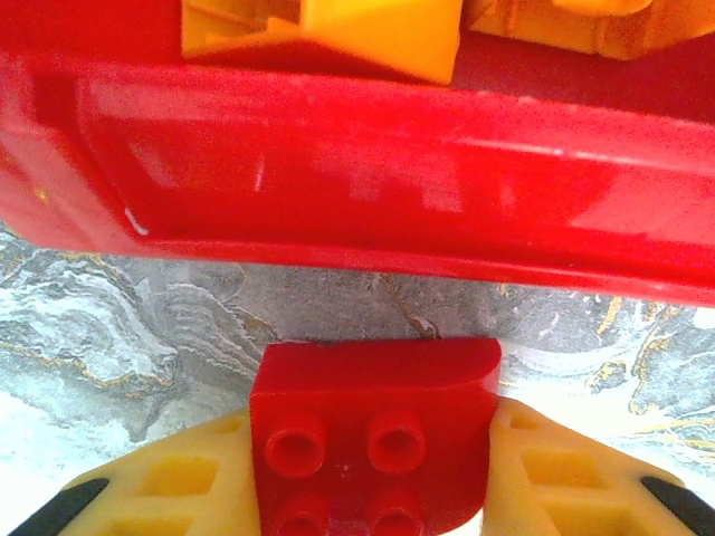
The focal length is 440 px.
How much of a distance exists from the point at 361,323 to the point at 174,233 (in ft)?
0.156

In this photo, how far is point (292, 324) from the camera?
90 millimetres

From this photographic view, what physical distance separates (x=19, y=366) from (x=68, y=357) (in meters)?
0.010

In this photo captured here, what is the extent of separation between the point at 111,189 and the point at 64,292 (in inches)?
2.18

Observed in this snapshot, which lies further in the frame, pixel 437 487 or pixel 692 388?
pixel 692 388

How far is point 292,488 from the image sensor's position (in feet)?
0.199

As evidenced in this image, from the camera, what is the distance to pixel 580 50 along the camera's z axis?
7.9 cm

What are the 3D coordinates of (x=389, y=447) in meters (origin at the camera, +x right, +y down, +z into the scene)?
(0.004, 0.029, 0.072)

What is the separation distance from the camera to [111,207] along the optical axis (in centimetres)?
4.6

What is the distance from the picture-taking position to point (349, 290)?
8.9 centimetres

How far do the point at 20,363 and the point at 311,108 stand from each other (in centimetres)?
9.0

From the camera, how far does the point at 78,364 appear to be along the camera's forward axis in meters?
0.090

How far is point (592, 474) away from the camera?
6.3 cm

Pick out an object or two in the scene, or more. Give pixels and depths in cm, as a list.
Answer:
- red lego (374, 430): 6.9 cm

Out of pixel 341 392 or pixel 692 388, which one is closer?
pixel 341 392

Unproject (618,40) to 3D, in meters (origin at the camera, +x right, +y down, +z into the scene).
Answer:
(0.045, -0.040, 0.076)

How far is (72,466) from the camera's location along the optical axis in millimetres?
95
